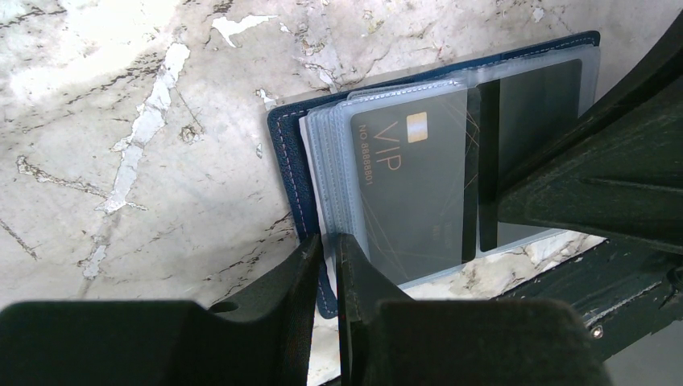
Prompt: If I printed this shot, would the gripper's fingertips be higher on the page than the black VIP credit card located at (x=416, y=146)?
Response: No.

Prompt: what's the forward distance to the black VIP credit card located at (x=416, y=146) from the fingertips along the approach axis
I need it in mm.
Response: 26 mm.

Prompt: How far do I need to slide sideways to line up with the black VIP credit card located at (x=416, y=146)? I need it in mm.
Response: Right 37 mm.

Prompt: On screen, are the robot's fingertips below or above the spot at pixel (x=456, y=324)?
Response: Above.

